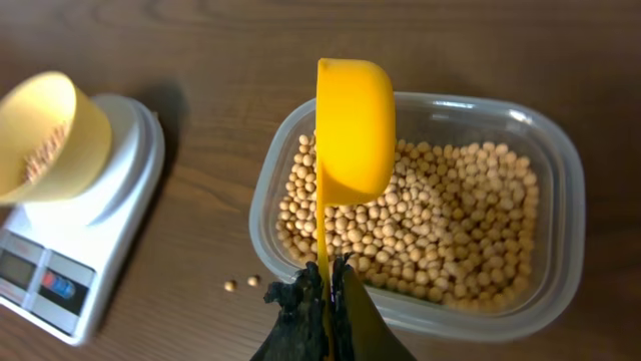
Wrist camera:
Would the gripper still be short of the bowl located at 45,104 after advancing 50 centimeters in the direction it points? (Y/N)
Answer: N.
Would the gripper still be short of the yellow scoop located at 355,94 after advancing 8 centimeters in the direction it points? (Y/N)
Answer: N.
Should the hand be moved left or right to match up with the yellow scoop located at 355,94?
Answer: Right.
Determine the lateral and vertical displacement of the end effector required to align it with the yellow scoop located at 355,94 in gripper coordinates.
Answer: 1.3 centimeters to the right / 5.1 centimeters up.
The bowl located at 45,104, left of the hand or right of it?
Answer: Left.
